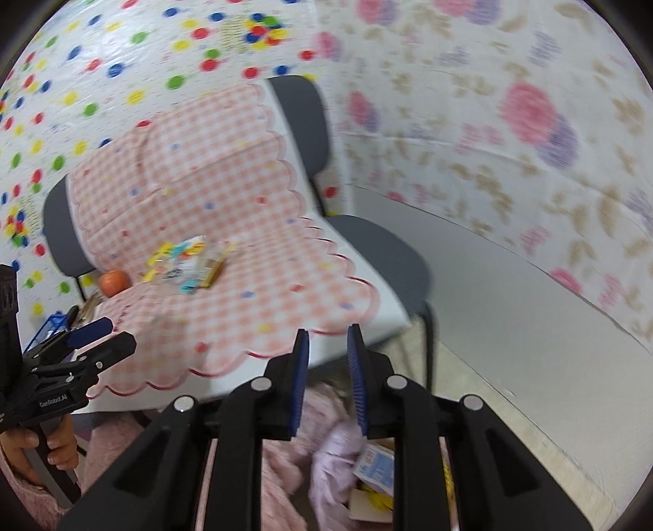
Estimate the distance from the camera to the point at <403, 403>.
about 2.6 in
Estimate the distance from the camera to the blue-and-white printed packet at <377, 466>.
about 13.1 in
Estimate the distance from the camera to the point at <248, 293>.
about 13.8 in
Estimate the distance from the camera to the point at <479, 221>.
about 17.8 in
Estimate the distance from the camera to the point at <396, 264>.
about 13.1 in
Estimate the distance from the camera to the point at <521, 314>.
about 16.5 in
